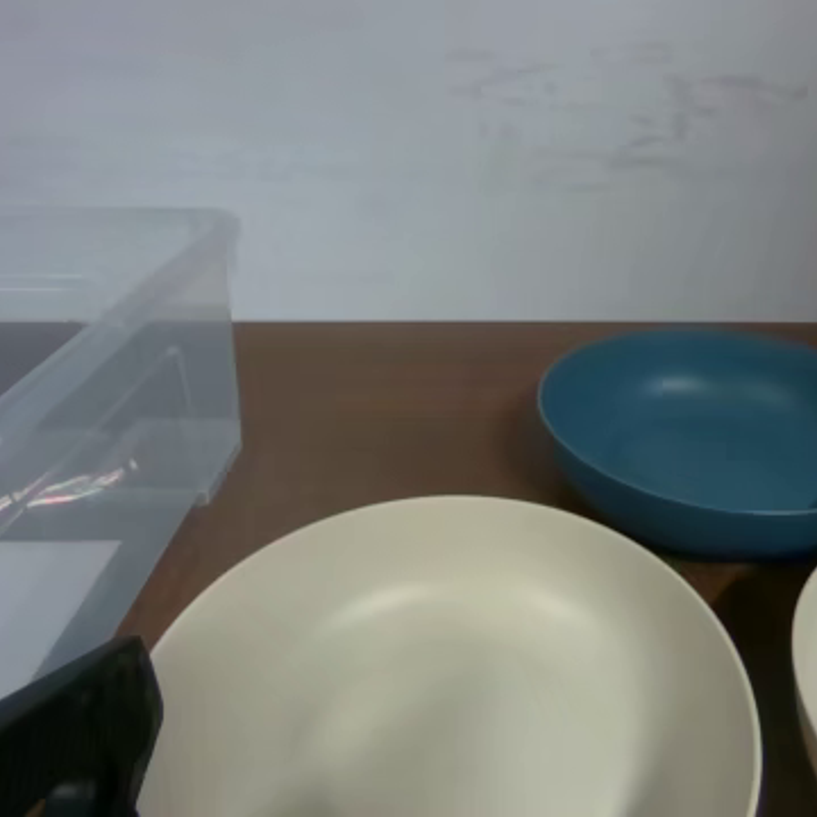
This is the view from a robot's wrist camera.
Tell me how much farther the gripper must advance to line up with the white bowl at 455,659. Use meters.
about 0.167 m
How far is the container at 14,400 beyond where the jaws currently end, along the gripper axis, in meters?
about 0.147 m
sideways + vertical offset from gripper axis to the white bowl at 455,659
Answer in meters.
left: 0.025 m and down: 0.156 m
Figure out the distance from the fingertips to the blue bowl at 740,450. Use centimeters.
about 38.5 cm
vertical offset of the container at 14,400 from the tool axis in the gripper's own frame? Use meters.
down: 0.027 m
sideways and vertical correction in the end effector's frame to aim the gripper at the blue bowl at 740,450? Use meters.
right: 0.139 m and down: 0.141 m
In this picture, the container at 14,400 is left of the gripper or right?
left
